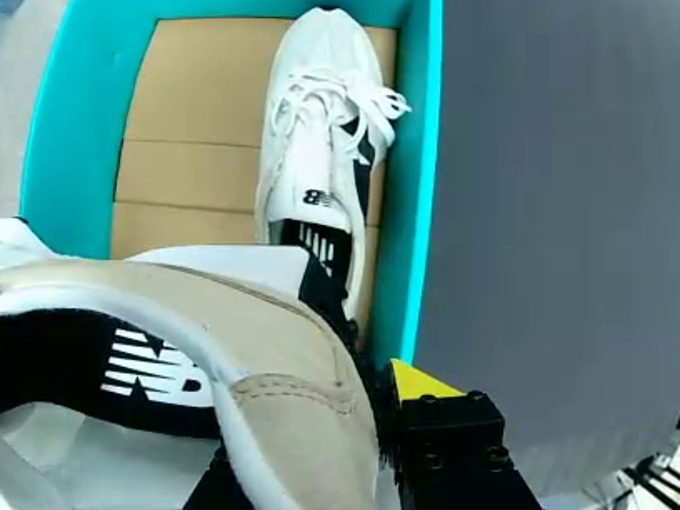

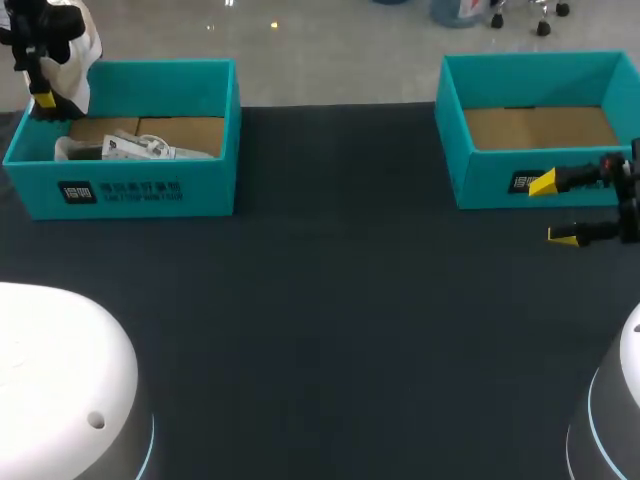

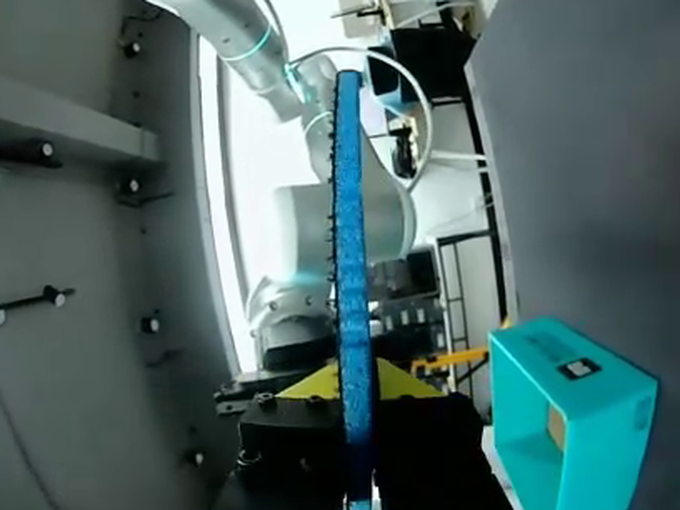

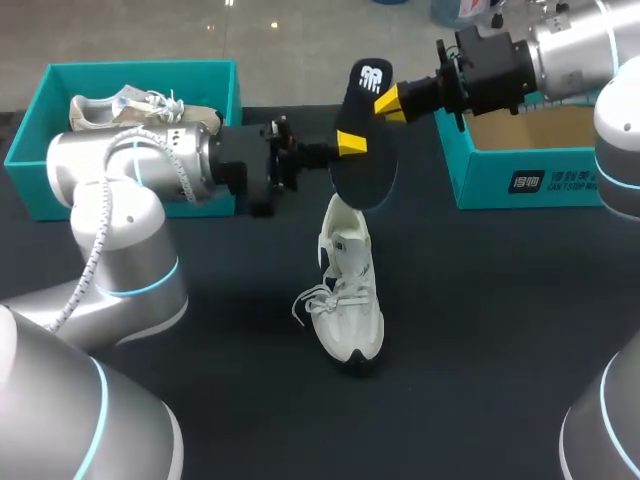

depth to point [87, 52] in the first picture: 21.1 cm
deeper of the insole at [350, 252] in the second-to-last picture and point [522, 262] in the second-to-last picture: point [522, 262] in the second-to-last picture
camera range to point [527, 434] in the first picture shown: 37.1 cm
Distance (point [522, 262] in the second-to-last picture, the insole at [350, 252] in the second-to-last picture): 79.9 cm
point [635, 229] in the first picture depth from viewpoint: 35.0 cm
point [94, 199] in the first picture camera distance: 28.2 cm
